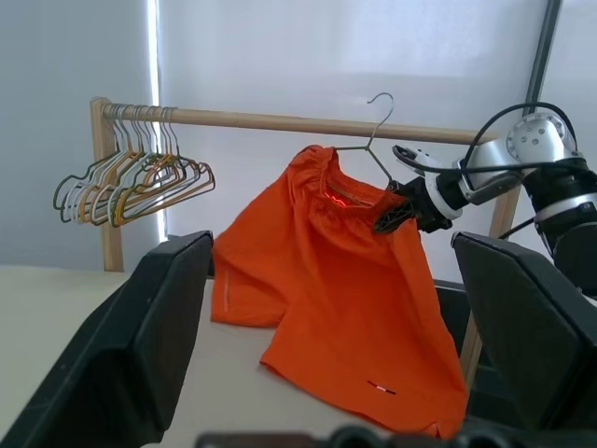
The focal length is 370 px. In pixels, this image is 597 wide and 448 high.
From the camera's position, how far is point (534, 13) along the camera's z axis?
2.836ft

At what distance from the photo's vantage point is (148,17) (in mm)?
1070

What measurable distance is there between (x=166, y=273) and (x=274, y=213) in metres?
0.517

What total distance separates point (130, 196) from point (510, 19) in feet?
3.118

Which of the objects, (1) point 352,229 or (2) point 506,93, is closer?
(1) point 352,229

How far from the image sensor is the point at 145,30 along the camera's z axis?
1.073 metres

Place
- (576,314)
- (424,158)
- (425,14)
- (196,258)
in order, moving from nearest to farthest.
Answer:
(576,314)
(196,258)
(424,158)
(425,14)

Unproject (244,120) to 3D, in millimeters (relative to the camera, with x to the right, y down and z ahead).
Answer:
(-102, -199, 709)

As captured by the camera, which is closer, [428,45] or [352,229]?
[352,229]

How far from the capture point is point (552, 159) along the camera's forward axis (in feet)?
1.225

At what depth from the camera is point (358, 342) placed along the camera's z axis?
1.740 ft

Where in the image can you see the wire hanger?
(367, 147)

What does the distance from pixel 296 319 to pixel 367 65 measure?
2.317 feet

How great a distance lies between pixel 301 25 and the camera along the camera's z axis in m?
0.948

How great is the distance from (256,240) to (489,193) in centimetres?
34.1

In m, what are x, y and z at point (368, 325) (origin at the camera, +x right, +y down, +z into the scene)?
(0.105, 0.150, 0.547)

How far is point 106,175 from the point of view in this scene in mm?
694

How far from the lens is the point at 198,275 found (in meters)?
0.093
